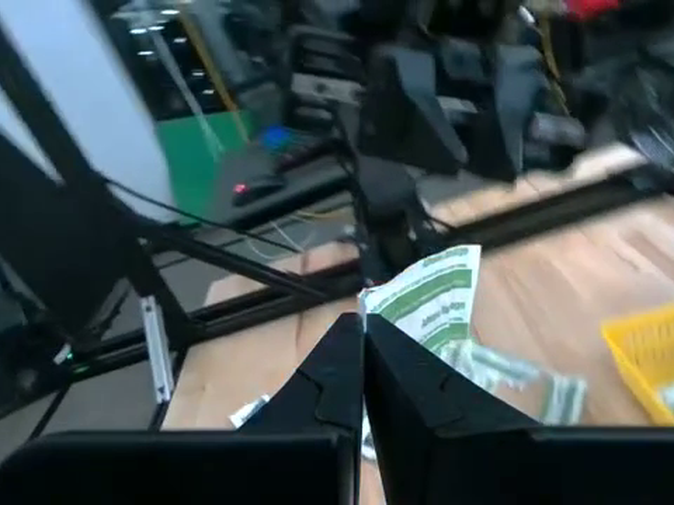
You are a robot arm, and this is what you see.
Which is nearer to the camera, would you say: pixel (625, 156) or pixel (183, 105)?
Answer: pixel (625, 156)
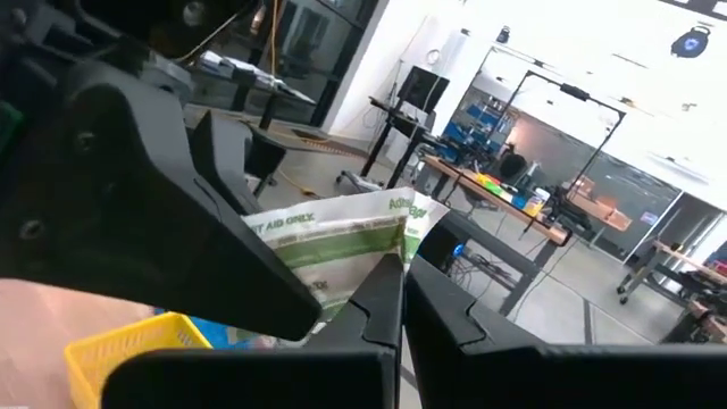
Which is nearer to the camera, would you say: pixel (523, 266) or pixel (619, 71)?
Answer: pixel (523, 266)
